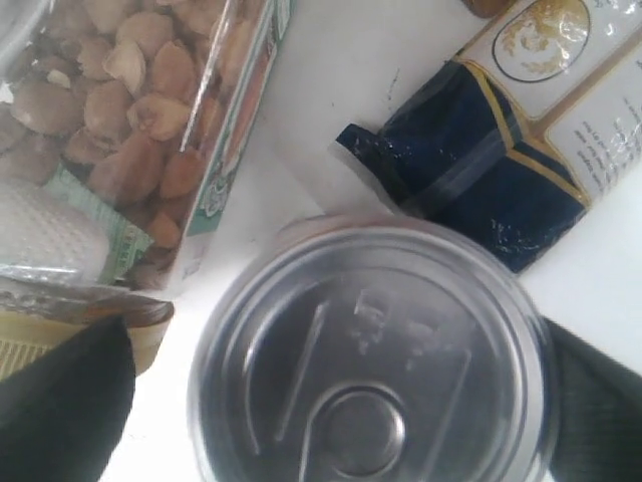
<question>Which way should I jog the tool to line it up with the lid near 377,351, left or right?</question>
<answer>Right.</answer>
